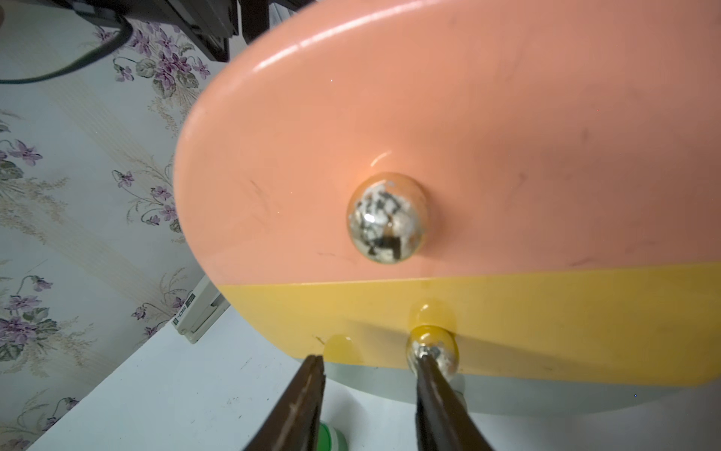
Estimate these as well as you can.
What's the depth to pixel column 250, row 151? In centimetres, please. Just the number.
6.9
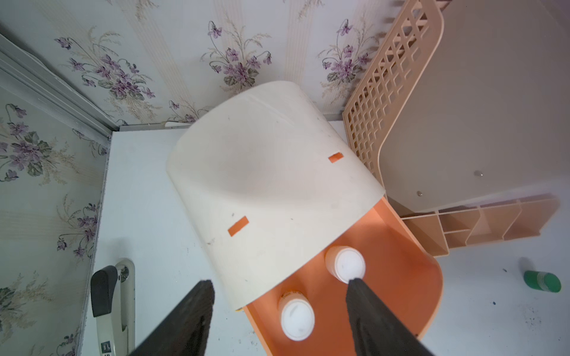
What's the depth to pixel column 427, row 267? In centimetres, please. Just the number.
21.5
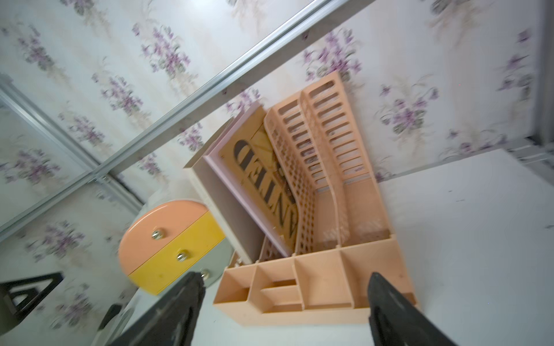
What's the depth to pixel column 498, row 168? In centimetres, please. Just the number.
37.1
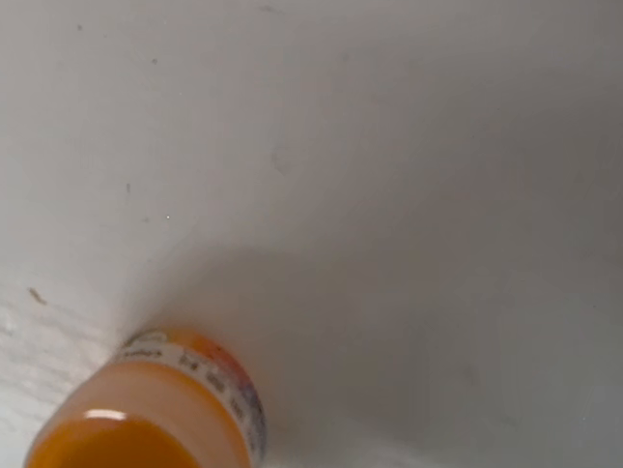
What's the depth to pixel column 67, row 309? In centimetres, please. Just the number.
12.2
